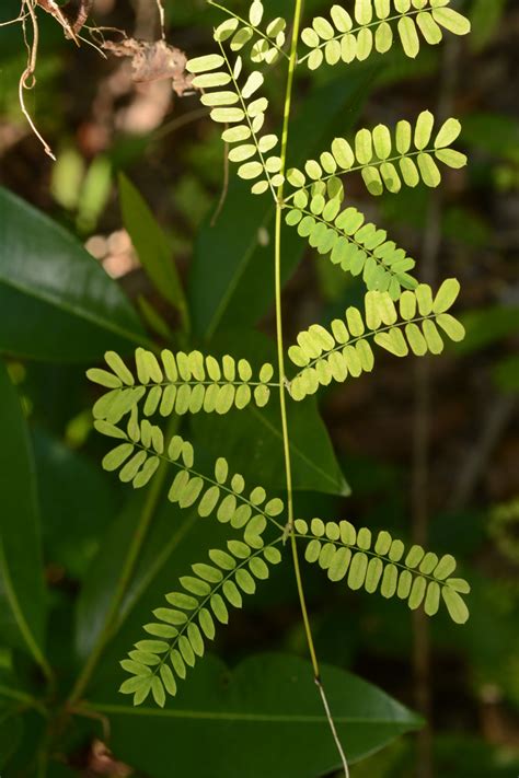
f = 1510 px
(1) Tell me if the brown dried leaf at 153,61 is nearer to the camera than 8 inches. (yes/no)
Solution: no
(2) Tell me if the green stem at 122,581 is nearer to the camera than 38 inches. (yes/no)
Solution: yes
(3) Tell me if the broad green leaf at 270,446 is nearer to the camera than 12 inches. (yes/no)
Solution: no
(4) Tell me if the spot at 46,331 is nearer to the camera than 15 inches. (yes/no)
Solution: no
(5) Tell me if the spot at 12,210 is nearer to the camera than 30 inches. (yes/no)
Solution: yes
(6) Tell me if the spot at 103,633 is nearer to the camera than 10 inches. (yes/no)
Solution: no
